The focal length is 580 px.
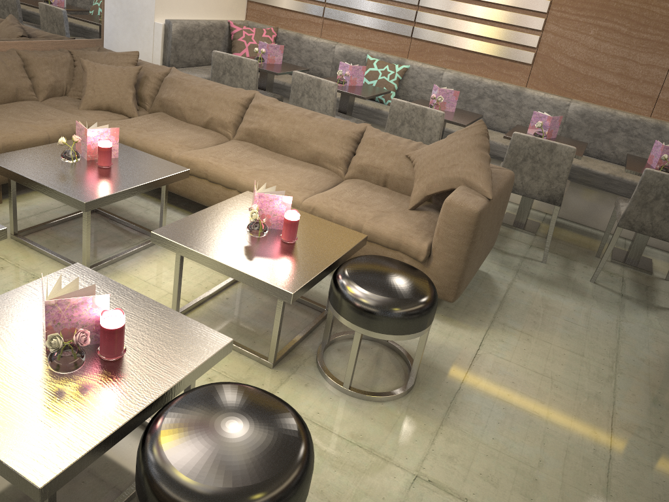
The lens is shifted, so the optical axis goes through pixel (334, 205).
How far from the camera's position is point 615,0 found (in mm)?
4366

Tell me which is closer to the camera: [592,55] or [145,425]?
[145,425]

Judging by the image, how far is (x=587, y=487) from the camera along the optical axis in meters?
1.98

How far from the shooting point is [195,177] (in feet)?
10.6

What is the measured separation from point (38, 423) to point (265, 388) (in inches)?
37.7

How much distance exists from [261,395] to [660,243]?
3.79 meters

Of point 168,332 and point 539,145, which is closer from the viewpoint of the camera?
point 168,332

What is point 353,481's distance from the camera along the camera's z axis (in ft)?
6.03

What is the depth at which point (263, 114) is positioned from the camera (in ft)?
11.5

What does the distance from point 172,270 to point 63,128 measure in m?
1.17

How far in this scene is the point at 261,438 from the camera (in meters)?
1.35

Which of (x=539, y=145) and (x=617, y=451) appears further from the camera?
(x=539, y=145)

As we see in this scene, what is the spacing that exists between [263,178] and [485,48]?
106 inches

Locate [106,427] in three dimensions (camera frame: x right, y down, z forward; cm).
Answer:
(-53, 52, 134)

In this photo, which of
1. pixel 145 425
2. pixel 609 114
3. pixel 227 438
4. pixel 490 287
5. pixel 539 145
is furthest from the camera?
pixel 609 114

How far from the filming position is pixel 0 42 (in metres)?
3.68

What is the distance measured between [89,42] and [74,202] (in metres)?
2.31

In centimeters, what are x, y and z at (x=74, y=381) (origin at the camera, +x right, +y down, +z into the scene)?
(-66, 44, 146)

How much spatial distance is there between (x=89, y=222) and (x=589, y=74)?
3873 mm

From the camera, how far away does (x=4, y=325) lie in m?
1.61

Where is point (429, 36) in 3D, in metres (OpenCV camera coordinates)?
(0.83, -1.48, 5.05)

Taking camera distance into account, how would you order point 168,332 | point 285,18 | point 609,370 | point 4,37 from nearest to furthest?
point 168,332 → point 609,370 → point 4,37 → point 285,18

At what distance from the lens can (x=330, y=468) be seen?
6.14 ft
